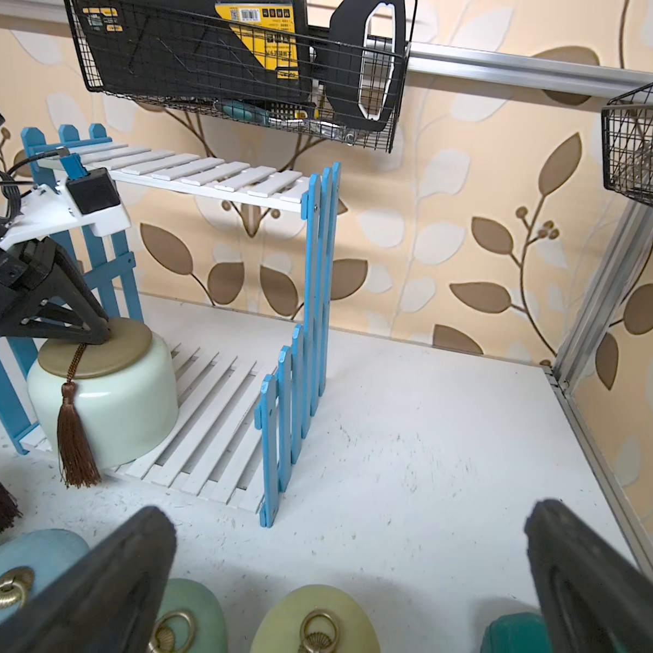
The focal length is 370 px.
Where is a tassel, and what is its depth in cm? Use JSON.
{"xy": [79, 472], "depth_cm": 35.0}
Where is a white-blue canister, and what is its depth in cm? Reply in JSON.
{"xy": [18, 570], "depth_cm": 23.8}
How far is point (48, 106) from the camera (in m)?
0.596
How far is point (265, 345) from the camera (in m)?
0.609
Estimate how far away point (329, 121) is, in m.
0.404
